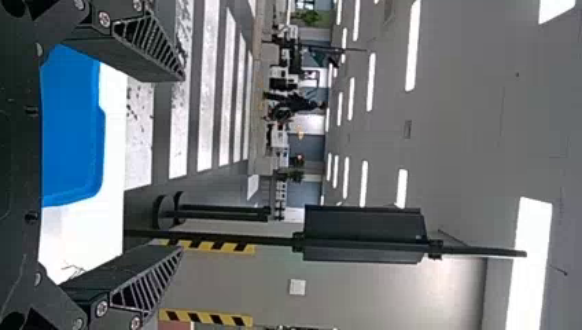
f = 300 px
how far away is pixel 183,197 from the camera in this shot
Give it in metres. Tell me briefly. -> It's roughly 2.92 meters from the lens.
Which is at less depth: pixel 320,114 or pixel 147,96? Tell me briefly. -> That's pixel 147,96.
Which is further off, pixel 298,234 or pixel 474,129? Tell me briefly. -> Pixel 474,129.
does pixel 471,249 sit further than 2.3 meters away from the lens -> No.
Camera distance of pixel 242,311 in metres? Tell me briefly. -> Roughly 2.46 meters.
